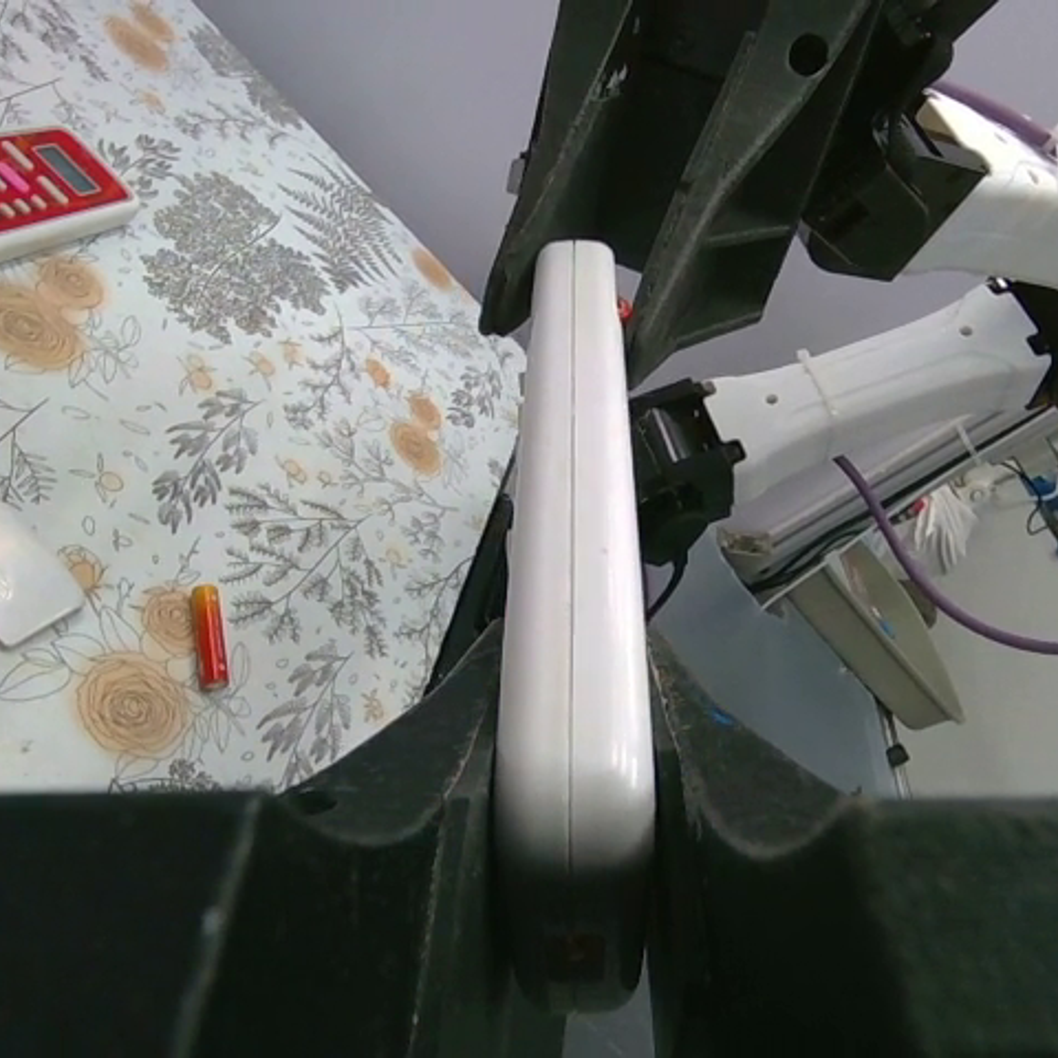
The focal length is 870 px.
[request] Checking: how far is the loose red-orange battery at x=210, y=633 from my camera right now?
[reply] The loose red-orange battery at x=210, y=633 has a depth from the camera of 33.9 centimetres.
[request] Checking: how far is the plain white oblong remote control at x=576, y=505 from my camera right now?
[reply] The plain white oblong remote control at x=576, y=505 has a depth from the camera of 11.1 centimetres.
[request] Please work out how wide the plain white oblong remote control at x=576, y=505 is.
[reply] Side to side, the width of the plain white oblong remote control at x=576, y=505 is about 1.6 centimetres.
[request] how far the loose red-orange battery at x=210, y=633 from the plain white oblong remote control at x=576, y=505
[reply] distance from the loose red-orange battery at x=210, y=633 to the plain white oblong remote control at x=576, y=505 is roughly 27.4 centimetres
